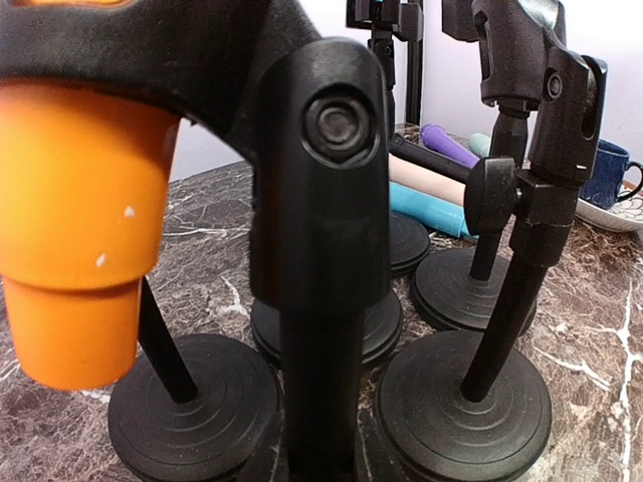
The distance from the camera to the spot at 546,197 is 93 millimeters.
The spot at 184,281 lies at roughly 301 millimeters from the camera.
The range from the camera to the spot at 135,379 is 187 millimeters.
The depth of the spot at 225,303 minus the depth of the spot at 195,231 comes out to -103 millimeters.
